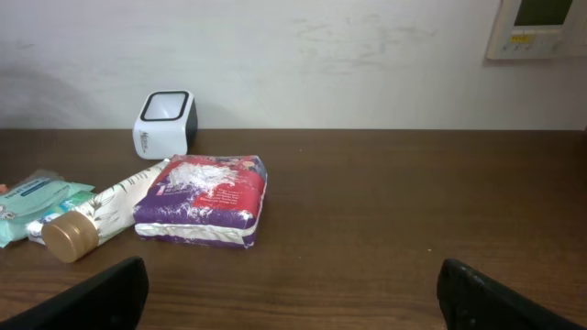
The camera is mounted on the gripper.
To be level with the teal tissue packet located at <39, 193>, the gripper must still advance two hundred thirty-one millimetres.
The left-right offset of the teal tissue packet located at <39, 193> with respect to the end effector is three hundred one millimetres left.
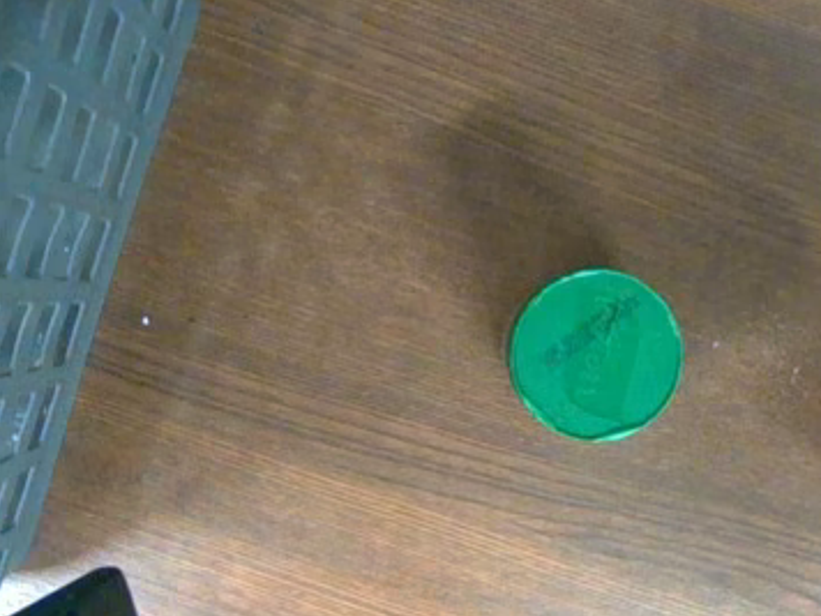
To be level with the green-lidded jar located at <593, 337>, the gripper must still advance one hundred eighty-six millimetres.
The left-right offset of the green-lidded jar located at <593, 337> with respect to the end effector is thirty-one millimetres right.
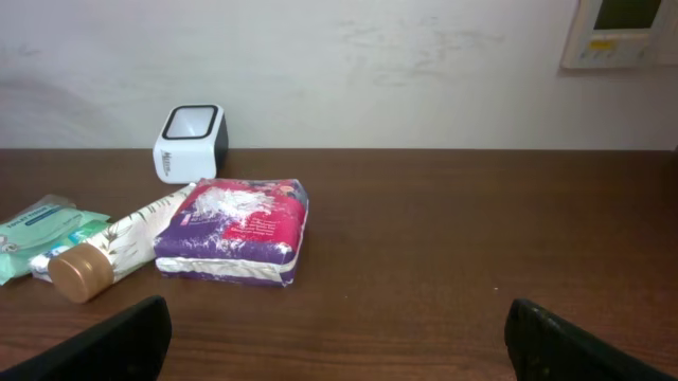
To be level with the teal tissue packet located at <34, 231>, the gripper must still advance two hundred twenty millimetres.
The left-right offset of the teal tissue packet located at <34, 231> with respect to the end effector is three hundred five millimetres left.
